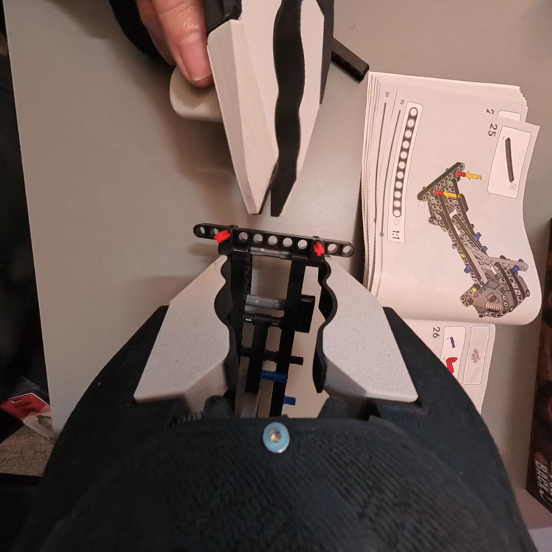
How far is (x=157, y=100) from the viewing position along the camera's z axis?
16.8 centimetres

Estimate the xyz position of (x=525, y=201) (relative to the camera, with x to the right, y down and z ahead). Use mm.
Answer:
(213, -63, 198)

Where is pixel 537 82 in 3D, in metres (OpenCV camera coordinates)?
(0.212, -0.157, 0.188)

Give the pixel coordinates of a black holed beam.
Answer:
(273, 241)

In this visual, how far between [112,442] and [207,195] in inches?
6.34

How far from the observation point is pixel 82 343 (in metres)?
0.181

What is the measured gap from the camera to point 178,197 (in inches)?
6.94

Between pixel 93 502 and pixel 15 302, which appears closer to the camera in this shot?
pixel 93 502

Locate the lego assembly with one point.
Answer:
(268, 313)

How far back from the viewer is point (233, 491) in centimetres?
4.2

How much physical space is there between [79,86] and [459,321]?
331mm

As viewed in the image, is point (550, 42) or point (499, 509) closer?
point (499, 509)

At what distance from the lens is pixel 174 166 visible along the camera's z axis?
174 mm

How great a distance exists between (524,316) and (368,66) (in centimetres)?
22.1

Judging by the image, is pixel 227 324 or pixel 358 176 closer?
pixel 227 324

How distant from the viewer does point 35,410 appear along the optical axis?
0.256 m

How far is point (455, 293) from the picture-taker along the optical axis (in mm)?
171

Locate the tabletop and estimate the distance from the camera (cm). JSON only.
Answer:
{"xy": [104, 179], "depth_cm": 17.1}

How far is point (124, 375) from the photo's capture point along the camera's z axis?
0.066 meters

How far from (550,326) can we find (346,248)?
8.83 inches
